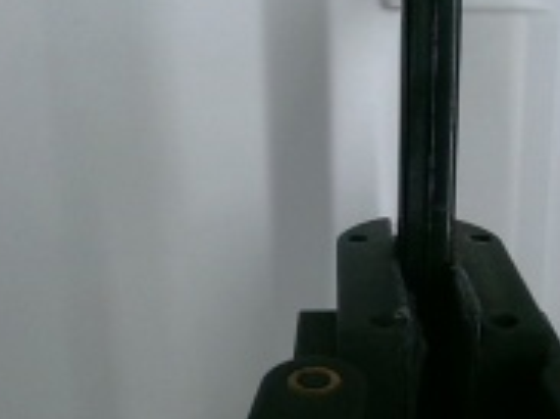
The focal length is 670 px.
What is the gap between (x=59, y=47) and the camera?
291 mm

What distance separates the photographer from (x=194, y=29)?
0.285m

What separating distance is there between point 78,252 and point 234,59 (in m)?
0.110

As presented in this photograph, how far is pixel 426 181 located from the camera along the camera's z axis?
0.294ft

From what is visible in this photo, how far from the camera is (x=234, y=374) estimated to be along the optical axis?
311 millimetres

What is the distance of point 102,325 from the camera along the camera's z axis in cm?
31.1

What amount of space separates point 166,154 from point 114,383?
4.33 inches

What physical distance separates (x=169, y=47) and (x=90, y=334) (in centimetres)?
13.4

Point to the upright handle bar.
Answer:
(429, 62)

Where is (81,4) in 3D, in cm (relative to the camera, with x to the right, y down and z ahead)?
(-8.1, -8.4, 28.7)

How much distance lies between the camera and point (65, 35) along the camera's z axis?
0.951 ft

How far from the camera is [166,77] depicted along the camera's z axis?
0.950 ft

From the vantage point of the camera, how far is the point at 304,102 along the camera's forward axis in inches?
11.31

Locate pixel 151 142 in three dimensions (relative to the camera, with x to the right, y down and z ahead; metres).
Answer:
(-0.054, -0.029, 0.295)

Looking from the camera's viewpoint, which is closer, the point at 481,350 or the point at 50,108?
the point at 481,350

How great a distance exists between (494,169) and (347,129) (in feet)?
0.217

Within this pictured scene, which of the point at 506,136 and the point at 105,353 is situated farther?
the point at 105,353
